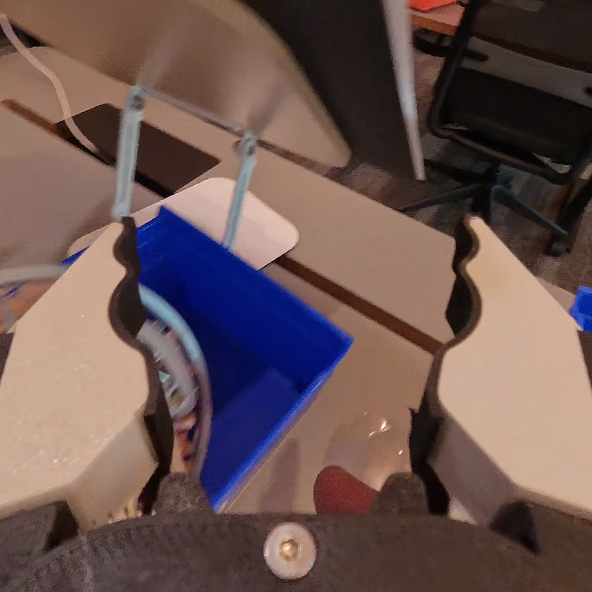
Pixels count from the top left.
> Compared with the spot at (234,40), is the spot at (260,357) farther from the camera?
yes
> Which is the closer of the two, the spot at (123,358) or the spot at (242,338)?
the spot at (123,358)
> From where the camera stands, is the spot at (180,294) or the spot at (387,64) closer?
the spot at (387,64)
> Checking: how far is the spot at (128,190) from my camera right now, in mm?
400 millimeters
> What distance is there between the spot at (128,190) and the spot at (234,40), in mm?
250 millimeters
